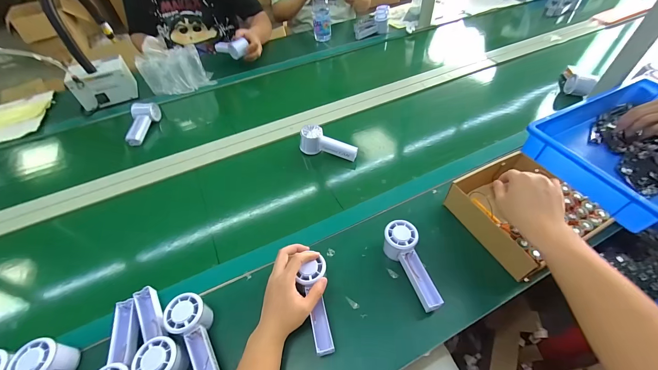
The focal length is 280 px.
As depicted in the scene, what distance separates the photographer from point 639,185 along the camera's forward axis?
60.7 cm

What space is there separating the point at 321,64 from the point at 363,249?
1.10 meters

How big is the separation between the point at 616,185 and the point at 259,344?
2.268 ft

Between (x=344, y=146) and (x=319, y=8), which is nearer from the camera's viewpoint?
(x=344, y=146)

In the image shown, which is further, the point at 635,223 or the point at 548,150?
the point at 548,150

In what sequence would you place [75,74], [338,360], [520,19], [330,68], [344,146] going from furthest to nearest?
1. [520,19]
2. [330,68]
3. [75,74]
4. [344,146]
5. [338,360]

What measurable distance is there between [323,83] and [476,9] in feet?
2.97

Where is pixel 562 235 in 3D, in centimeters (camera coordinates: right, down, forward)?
(31.7, 6.8, 37.6)

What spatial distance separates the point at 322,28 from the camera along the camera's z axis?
118.2cm

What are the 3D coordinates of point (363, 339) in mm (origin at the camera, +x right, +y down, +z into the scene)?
(55, 246, 440)

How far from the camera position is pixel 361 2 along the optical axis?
1573mm

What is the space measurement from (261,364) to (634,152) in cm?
92.0

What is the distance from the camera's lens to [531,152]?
650 mm

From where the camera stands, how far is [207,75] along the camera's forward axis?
103.7 cm

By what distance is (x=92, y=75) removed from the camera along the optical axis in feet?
2.94

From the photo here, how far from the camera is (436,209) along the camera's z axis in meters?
0.61

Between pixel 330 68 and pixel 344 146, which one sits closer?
pixel 344 146

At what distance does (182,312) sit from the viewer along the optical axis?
1.408 feet

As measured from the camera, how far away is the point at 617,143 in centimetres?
68.9

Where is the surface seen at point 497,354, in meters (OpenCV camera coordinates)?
(0.565, 0.566, 0.928)

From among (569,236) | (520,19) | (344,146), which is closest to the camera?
(569,236)

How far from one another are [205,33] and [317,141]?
3.432 feet

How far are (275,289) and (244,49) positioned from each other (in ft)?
3.05
